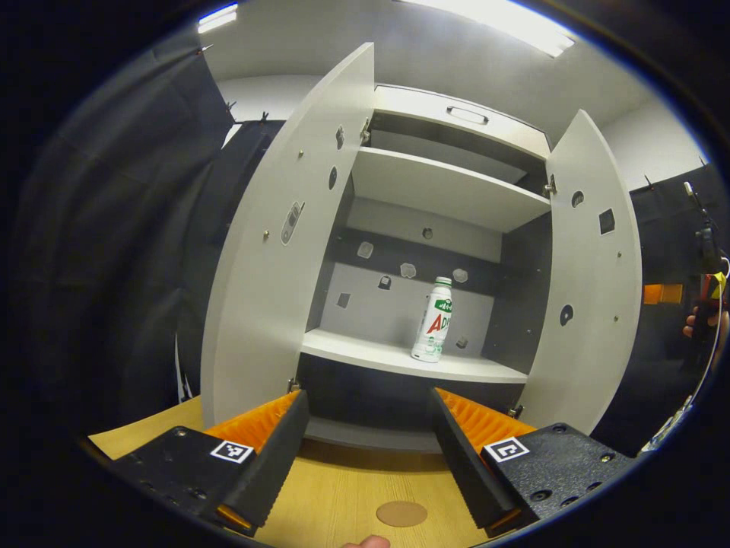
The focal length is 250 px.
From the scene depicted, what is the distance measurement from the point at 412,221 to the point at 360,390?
57.4cm

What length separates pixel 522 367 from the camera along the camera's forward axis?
433 mm

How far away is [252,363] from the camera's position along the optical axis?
0.688 ft

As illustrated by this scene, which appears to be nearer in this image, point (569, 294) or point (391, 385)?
point (569, 294)

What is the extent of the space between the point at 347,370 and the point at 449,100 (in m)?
0.880

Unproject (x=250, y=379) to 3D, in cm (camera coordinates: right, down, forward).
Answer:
(-11.7, 12.1, 20.6)

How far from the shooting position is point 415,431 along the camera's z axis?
464 mm

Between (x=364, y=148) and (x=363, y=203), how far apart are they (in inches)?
10.14

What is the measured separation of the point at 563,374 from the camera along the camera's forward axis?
279 millimetres

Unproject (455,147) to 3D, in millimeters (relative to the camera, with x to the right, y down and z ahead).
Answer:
(241, -387, 538)

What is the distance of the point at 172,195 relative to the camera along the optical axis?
2.020 feet

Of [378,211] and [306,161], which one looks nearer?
[306,161]

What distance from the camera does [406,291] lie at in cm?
68.0

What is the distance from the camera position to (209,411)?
0.138 meters

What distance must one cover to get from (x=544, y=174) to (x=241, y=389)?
764mm

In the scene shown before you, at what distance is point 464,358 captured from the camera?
0.574m

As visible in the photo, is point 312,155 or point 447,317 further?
point 447,317

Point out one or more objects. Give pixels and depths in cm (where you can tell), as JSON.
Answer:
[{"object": "cabinet", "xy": [452, 122], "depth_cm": 44.8}, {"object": "small round brown disc", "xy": [402, 514]}, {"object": "bottle", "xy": [435, 319], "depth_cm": 47.0}]
